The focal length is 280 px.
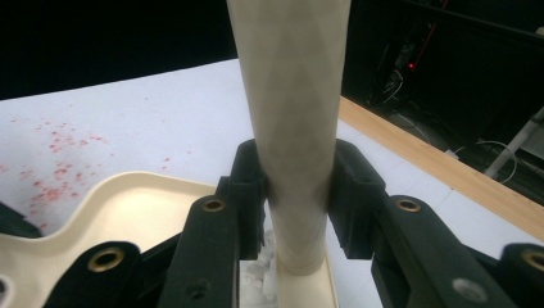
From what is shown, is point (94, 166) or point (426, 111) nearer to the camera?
point (94, 166)

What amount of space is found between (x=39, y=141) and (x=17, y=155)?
0.024m

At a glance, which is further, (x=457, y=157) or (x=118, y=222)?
(x=457, y=157)

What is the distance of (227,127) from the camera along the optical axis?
0.340 metres

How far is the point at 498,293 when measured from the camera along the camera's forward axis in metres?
0.046

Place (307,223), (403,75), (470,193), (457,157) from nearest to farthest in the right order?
(307,223)
(470,193)
(457,157)
(403,75)

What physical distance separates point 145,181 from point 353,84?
140.1 cm

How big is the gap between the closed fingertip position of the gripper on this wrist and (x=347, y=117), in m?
0.345

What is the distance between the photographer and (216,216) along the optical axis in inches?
2.63

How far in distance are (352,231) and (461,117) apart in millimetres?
1791

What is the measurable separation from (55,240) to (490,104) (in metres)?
1.734

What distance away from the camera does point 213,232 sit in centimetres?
6.1

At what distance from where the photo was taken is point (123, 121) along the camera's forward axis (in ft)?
1.066

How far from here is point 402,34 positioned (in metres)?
1.584

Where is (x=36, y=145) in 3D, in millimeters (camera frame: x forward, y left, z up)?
(274, 233, 8)

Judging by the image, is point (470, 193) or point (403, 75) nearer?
point (470, 193)

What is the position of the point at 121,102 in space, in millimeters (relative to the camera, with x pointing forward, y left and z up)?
(357, 193, 67)

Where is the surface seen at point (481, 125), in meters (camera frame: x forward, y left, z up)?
(1.425, -1.083, 0.148)

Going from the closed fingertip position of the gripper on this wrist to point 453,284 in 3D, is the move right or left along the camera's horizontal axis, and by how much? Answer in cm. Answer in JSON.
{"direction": "right", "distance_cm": 2.3}

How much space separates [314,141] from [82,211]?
0.643 feet

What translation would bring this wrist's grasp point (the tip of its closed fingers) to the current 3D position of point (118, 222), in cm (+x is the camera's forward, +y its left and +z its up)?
(10.1, 12.7, -4.7)

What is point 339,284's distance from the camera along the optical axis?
20.3 cm

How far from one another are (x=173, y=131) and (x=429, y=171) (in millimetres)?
316

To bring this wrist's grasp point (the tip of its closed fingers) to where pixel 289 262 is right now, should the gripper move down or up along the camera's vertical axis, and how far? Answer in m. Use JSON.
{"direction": "down", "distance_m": 0.046}

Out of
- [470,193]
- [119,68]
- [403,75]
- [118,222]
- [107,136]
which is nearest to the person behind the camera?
[118,222]

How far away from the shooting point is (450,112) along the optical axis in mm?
1582

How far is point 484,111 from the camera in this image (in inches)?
55.31
